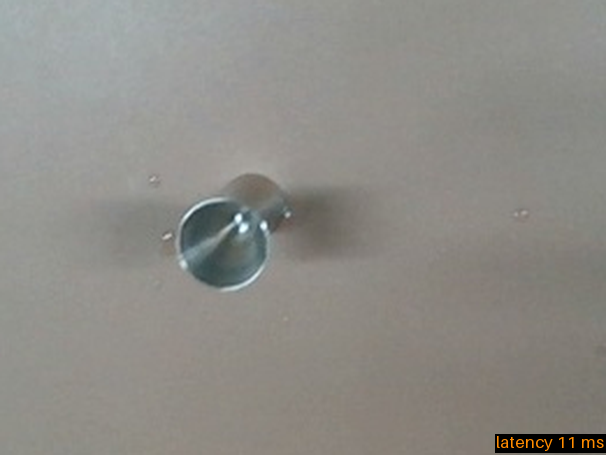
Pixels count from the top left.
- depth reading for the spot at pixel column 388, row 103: 56 cm
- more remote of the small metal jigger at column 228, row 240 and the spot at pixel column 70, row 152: the spot at pixel column 70, row 152
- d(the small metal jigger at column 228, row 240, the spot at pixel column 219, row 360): 15 cm
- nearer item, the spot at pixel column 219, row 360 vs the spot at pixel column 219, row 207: the spot at pixel column 219, row 207
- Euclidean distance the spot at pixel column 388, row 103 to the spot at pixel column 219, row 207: 15 cm
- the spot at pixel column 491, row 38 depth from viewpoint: 55 cm
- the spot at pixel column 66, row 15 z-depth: 56 cm
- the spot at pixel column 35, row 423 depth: 61 cm
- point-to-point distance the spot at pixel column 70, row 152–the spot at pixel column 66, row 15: 8 cm
